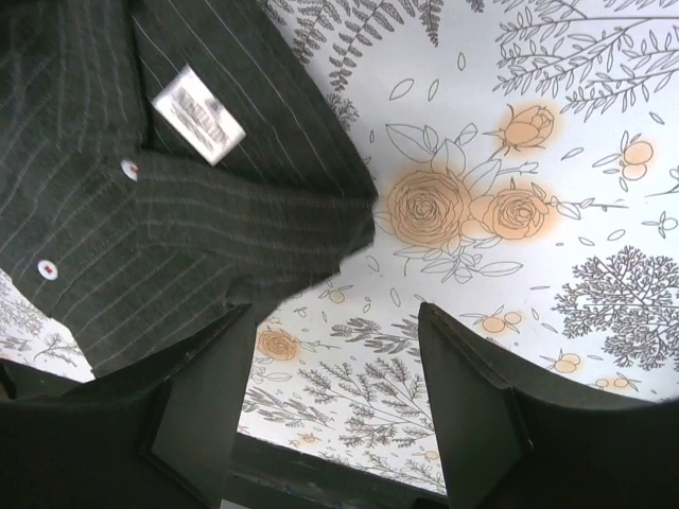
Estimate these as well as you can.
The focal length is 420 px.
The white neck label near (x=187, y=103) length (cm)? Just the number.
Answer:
3.9
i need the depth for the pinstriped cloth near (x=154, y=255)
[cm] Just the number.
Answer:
23.1
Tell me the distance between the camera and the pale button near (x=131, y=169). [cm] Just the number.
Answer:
21.2
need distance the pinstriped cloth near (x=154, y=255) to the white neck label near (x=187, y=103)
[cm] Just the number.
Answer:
8.7
